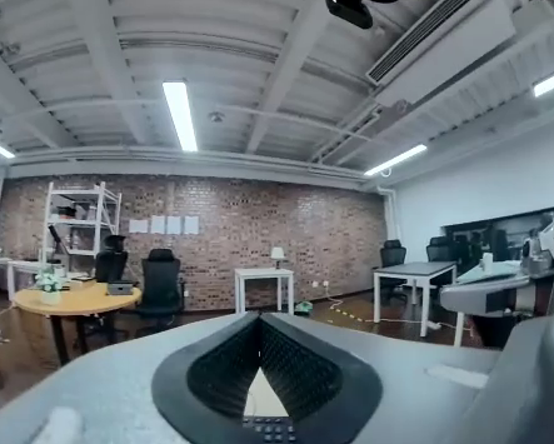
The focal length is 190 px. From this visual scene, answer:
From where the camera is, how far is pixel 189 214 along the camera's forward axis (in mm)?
2831

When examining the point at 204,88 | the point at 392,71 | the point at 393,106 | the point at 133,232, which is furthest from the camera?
the point at 133,232

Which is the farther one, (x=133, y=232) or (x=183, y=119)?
(x=133, y=232)

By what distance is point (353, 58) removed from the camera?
149.5 cm

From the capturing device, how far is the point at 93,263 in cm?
211.1

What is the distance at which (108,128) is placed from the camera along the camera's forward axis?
2048mm

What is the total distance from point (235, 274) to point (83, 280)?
2132 mm

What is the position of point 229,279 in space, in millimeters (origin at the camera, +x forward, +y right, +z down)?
(2927, -766, 949)

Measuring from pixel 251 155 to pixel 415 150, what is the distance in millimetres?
2388

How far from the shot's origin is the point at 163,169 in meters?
2.656

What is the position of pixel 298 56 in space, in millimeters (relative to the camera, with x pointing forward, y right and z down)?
(1268, 212, -1372)

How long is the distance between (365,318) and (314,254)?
1430 millimetres

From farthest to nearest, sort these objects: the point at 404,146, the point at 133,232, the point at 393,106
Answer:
the point at 404,146 > the point at 133,232 > the point at 393,106

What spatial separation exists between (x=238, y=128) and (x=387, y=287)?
143.09 inches

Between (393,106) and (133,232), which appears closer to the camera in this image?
(393,106)

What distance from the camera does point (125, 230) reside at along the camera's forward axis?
2.418 meters

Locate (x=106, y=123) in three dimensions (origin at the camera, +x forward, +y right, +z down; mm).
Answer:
(1937, -2496, -1502)

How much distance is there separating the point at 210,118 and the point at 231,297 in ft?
8.558

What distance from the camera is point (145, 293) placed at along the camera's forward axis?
75.42 inches

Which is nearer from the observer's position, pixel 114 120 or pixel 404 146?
pixel 114 120

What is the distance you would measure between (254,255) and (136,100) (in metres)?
2.702

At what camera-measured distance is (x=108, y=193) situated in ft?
6.751

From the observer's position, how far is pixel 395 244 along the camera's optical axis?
3303 millimetres
